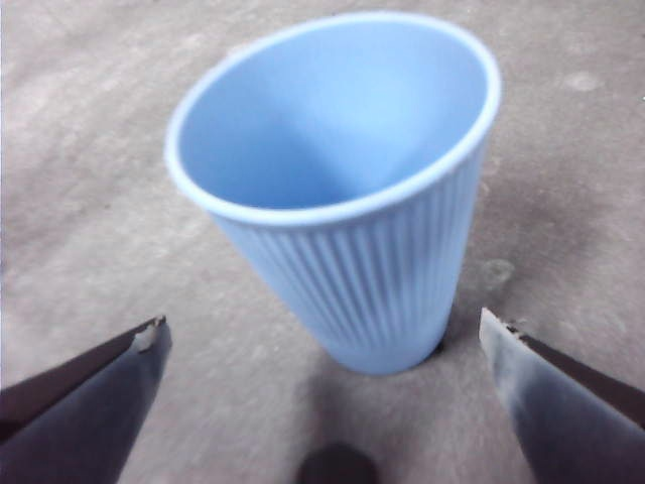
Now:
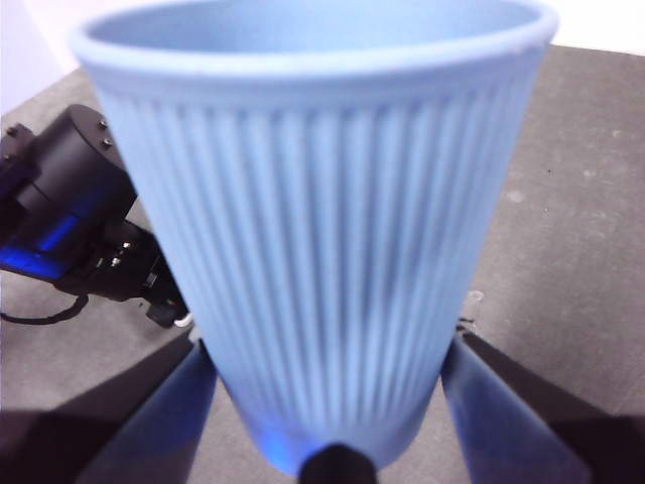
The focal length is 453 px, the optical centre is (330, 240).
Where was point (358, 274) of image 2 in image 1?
moved
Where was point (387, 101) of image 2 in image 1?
moved
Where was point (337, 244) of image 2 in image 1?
moved
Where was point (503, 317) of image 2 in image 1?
[562, 317]
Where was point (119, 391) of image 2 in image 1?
on the gripper
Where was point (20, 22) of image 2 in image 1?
out of view
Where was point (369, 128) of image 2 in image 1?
moved
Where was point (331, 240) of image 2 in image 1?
moved
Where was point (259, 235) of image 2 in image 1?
moved
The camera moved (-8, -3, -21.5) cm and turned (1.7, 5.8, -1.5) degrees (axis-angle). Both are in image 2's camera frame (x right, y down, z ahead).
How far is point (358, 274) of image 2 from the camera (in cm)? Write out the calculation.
Same point in image 1: it moved, so can't triangulate
Depth by eye ≈ 6.8 cm
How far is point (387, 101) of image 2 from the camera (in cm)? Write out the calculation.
Same point in image 1: it moved, so can't triangulate
Depth by eye ≈ 5.1 cm
